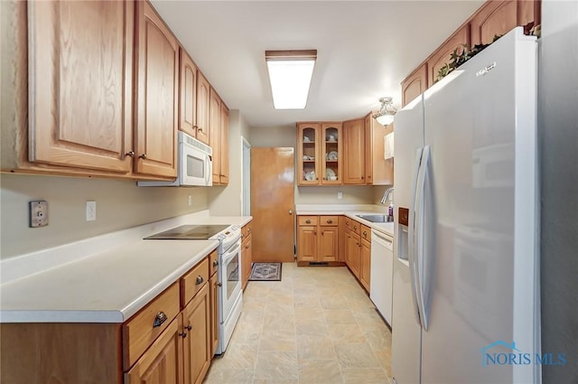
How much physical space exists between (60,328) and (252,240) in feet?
10.6

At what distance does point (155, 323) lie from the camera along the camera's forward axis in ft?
3.00

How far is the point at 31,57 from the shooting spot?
72 cm

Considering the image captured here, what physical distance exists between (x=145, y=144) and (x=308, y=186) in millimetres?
3094

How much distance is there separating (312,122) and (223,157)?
173 cm

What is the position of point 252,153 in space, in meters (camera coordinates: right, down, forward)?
(-0.61, -0.65, 3.94)

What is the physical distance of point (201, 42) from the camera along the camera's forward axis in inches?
68.6

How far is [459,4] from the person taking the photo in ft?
4.49

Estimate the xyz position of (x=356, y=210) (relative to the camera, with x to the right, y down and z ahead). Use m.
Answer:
(1.15, 0.33, 4.04)

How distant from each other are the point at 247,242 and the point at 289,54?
2.02 meters

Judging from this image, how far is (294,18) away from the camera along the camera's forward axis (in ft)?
4.90

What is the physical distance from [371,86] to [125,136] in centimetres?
231

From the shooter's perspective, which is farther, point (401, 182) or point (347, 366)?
point (347, 366)

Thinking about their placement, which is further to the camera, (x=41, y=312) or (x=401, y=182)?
(x=401, y=182)

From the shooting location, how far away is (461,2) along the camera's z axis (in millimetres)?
1355

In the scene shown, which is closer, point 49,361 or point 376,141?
point 49,361

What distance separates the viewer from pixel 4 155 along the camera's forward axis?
0.70m

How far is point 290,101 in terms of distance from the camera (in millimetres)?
2732

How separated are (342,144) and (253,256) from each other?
2388 mm

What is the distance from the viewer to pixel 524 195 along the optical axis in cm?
67

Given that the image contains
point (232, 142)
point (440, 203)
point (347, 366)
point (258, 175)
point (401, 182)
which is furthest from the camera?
point (258, 175)

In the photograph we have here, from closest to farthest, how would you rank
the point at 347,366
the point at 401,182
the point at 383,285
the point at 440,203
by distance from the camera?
the point at 440,203 → the point at 401,182 → the point at 347,366 → the point at 383,285

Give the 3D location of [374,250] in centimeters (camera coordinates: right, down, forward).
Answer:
(87, 60, 240)
